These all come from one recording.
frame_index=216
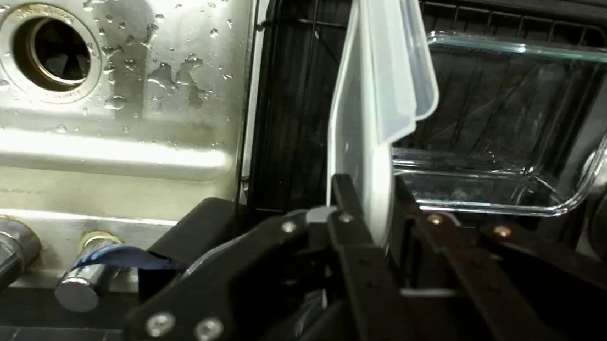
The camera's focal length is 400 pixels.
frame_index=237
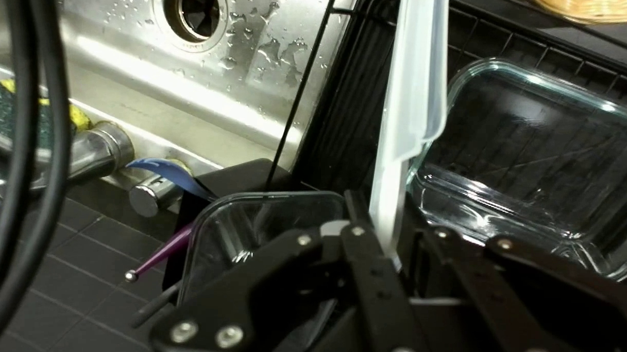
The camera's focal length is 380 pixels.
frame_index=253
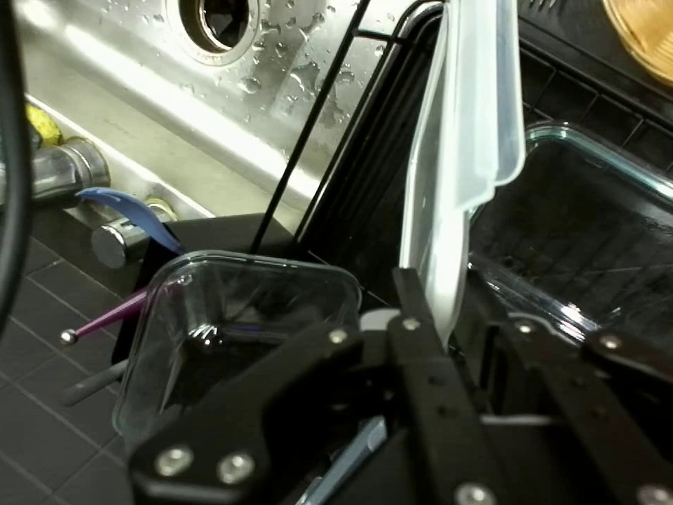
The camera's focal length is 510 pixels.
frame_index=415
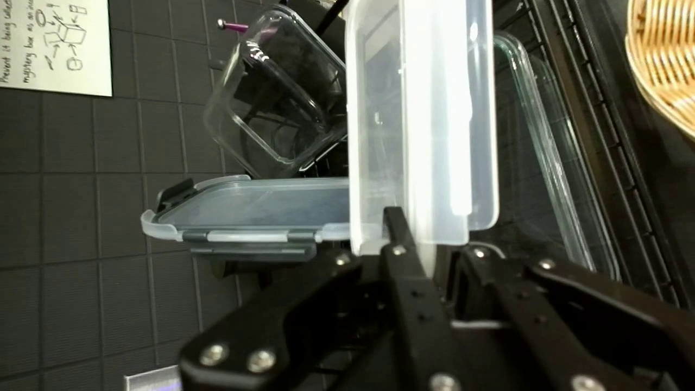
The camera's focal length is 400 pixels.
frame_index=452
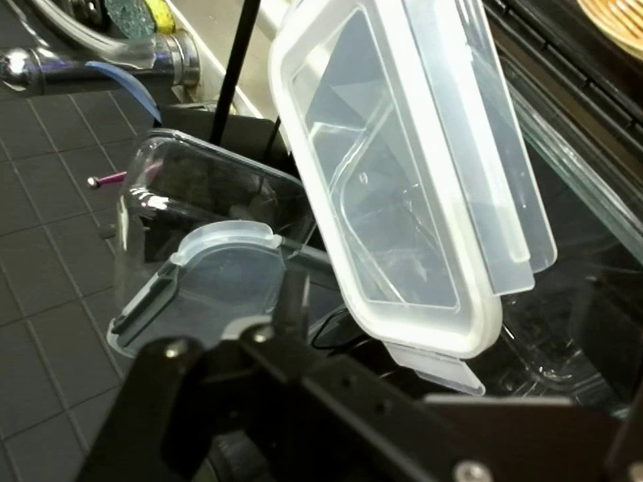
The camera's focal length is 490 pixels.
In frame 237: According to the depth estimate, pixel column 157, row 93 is 0.56 m from the camera.
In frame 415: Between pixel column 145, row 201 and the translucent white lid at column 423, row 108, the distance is 0.41 m.
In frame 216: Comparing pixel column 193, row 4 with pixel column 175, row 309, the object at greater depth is pixel column 193, row 4.
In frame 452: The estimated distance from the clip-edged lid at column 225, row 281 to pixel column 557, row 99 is 0.24 m.
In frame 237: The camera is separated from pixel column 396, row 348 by 0.07 m.
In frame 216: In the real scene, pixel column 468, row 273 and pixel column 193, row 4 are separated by 0.45 m, point to point.
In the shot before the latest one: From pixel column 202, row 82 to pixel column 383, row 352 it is 0.55 m.
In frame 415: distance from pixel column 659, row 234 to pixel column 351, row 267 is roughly 0.19 m
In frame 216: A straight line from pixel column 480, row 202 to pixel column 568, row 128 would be 0.12 m long.
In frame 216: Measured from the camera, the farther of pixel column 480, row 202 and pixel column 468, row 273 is pixel column 480, row 202.
